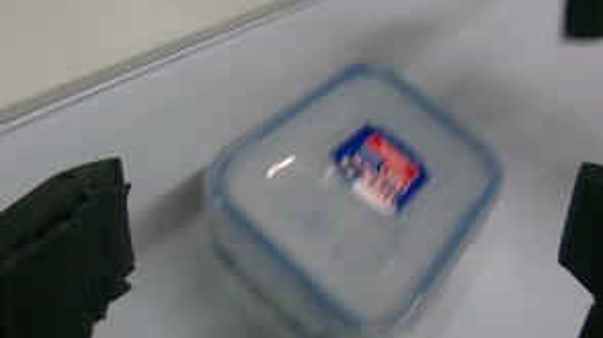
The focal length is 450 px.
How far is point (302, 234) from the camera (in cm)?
15.9
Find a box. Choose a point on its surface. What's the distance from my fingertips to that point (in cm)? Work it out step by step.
Where the fingertips would meet: pixel (341, 191), depth ≈ 11.4 cm
Box: pixel (355, 203), depth ≈ 17.2 cm
Ahead = object depth − fingertip depth = 17.2 − 11.4 = 5.8 cm
Right of the fingertips ≈ 1.1 cm
Down from the fingertips ≈ 0.9 cm
Distance = √(ahead² + right² + down²) = √(5.8² + 1.1² + 0.9²) = 6.0 cm
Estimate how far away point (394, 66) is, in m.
0.314
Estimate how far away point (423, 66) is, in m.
0.323
